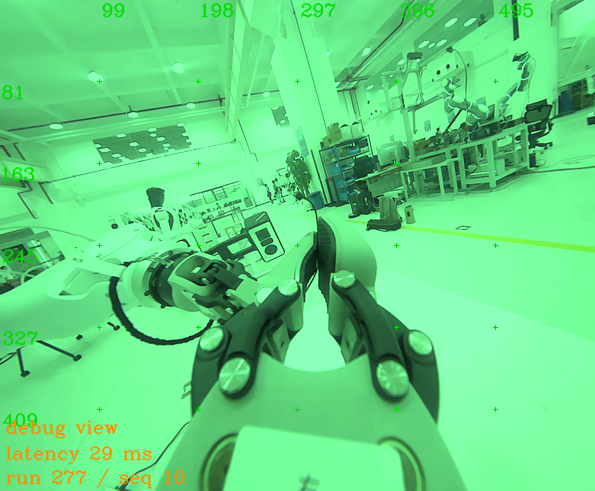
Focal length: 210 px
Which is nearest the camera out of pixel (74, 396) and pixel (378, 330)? pixel (378, 330)
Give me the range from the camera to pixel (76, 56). roughly 397 cm
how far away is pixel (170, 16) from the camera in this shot roughly 412 cm
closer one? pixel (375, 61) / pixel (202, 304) pixel (202, 304)
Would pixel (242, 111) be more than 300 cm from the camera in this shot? yes
